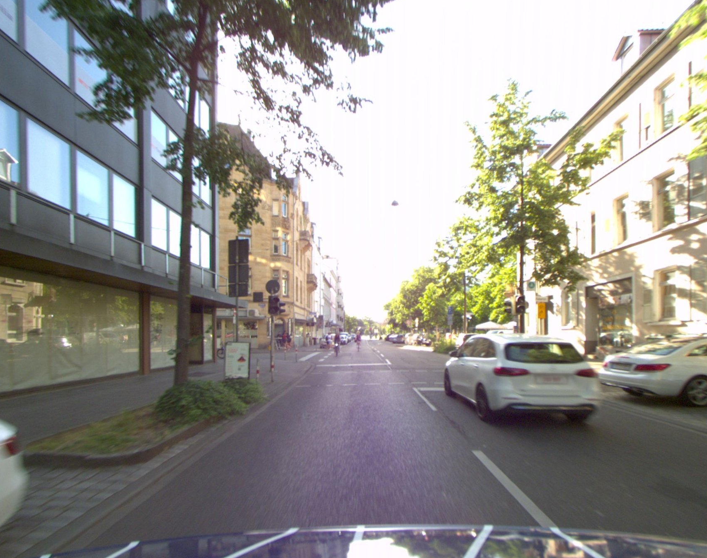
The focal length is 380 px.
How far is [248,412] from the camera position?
7838mm

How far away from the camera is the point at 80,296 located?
10059mm

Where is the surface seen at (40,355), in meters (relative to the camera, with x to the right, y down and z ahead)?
(-7.15, 1.78, 8.59)

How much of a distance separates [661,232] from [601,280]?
432cm

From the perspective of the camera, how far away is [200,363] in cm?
1696

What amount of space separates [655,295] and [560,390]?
49.7 feet

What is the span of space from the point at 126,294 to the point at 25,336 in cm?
359

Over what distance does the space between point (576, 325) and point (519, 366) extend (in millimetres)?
19913

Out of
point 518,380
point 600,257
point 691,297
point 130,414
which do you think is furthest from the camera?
point 600,257

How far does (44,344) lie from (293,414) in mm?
6100

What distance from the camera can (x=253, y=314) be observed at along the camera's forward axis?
1382 inches

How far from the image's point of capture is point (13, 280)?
26.8 feet

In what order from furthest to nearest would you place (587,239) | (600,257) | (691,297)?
(587,239) > (600,257) > (691,297)

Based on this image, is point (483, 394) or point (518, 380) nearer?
point (518, 380)

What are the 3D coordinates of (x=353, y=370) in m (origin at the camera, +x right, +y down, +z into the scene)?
(-0.02, 4.18, 16.59)

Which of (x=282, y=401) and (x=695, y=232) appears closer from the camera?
(x=282, y=401)

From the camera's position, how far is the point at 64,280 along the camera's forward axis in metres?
9.05

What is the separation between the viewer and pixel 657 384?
23.3ft

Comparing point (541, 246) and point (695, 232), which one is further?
point (541, 246)

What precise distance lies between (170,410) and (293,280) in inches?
1309

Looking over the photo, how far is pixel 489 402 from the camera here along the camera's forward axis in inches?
229

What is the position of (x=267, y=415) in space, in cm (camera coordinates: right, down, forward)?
(-184, 292, 768)

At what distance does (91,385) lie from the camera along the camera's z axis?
32.6ft
